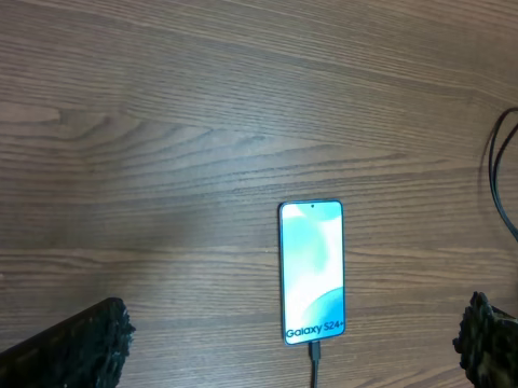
### please estimate depth for the phone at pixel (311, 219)
Report lengths in metres.
0.390 m

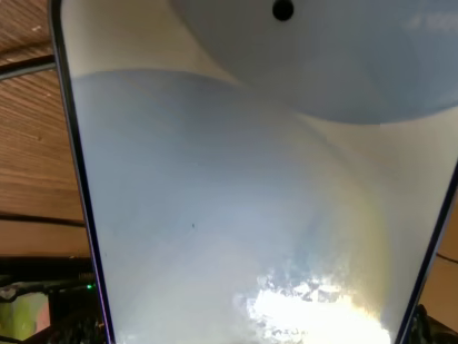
### please estimate depth for the phone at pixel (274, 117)
Report lengths in metres.
0.064 m

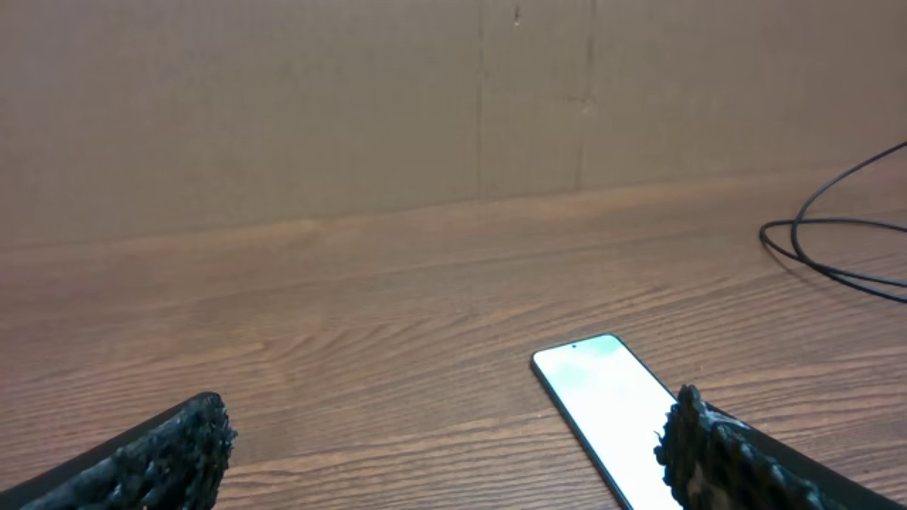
### please estimate depth for the phone
Report lengths in metres.
0.313 m

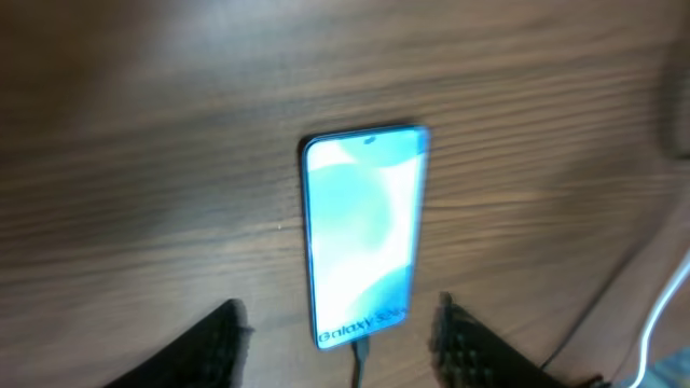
### please estimate depth for the phone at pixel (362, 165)
Report lengths in metres.
0.200 m

